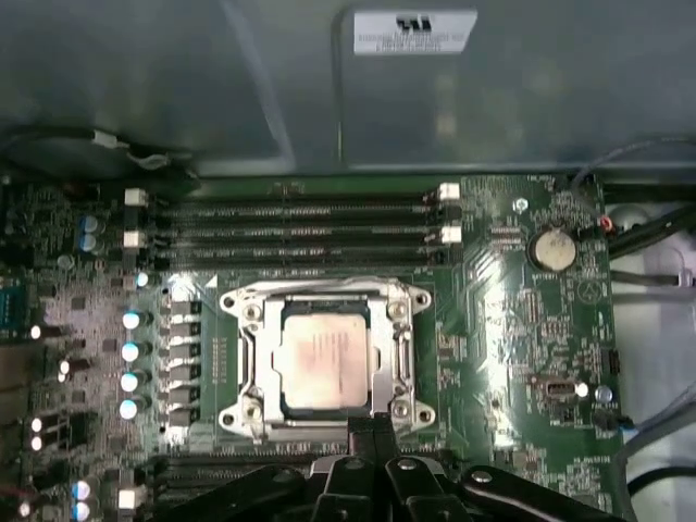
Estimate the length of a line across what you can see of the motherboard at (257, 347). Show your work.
Physical size ≈ 27.9 cm
Edges: (45, 352), (614, 340)
Size in pixels = √((614 - 45)² + (352 - 340)²) = 569 px
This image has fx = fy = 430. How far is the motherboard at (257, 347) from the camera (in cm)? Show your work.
Distance = focal length · physical size / size in pixels = 430 · 27.9 / 569 = 21.1 cm
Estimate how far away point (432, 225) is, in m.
0.210
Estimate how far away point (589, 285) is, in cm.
21.4
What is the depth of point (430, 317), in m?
0.211
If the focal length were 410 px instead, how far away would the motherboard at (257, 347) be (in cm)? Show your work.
Distance = focal length · physical size / size in pixels = 410 · 27.9 / 569 = 20.1 cm
